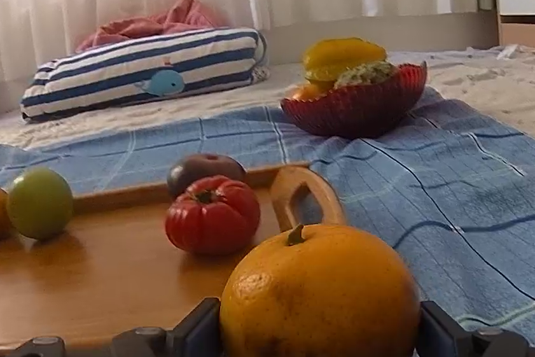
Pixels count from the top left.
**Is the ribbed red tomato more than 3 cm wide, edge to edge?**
Yes.

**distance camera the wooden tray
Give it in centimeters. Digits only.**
28.7

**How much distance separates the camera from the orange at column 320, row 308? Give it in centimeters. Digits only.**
11.1

